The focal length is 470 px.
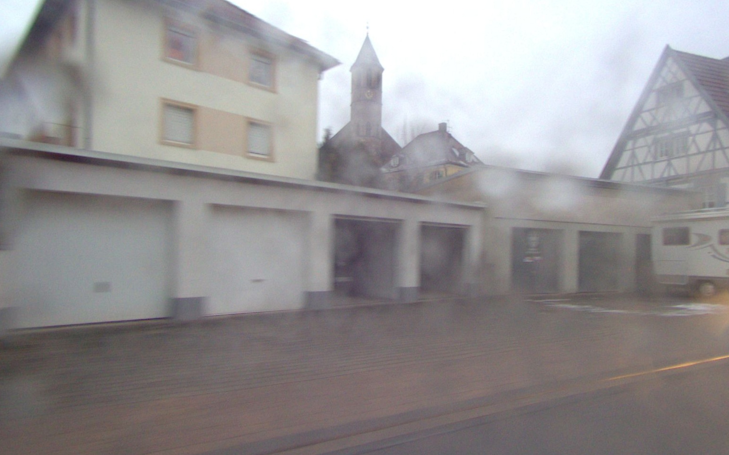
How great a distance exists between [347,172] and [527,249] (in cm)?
785

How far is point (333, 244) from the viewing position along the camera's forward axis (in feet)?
41.9

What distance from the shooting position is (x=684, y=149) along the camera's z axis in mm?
21881

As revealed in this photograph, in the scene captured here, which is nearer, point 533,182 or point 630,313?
point 630,313

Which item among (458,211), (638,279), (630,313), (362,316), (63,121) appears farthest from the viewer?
(638,279)

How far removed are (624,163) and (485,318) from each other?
67.0ft

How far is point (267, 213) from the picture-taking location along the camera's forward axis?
32.6 feet

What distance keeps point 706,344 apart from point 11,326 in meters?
10.4

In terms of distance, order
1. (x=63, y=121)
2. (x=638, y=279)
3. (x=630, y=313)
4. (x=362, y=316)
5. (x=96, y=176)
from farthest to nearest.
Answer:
(x=638, y=279), (x=63, y=121), (x=630, y=313), (x=362, y=316), (x=96, y=176)

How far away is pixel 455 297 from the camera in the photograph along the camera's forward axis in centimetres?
1262

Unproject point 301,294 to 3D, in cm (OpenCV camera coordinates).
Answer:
(-142, 144, 1039)

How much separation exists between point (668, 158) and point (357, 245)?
17.6m

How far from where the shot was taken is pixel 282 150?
20136 mm

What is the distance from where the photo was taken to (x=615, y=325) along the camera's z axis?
8273 mm

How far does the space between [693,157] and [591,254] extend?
8.96 m

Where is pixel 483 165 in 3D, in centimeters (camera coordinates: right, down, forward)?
(370, -186, 1460)

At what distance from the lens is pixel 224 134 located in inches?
720

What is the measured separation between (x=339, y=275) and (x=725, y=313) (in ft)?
28.9

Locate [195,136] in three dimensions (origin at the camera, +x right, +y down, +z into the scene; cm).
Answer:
(-631, -327, 1755)

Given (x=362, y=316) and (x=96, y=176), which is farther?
(x=362, y=316)

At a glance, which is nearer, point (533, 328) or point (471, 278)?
point (533, 328)

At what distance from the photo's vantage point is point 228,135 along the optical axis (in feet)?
60.3

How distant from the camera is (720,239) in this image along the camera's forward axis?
48.6 ft
